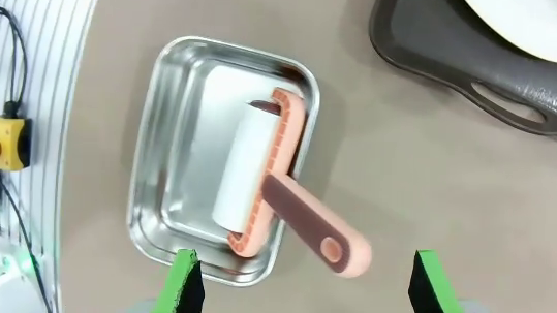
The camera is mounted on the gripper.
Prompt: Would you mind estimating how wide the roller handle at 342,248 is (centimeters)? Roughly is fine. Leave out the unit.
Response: 2

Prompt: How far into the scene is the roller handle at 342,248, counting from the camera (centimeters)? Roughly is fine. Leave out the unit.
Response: 19

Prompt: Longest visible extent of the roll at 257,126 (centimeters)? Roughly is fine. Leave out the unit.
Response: 11

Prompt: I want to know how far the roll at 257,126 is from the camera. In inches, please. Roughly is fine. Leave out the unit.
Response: 11

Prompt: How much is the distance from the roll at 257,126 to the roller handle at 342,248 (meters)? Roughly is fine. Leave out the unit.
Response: 0.13

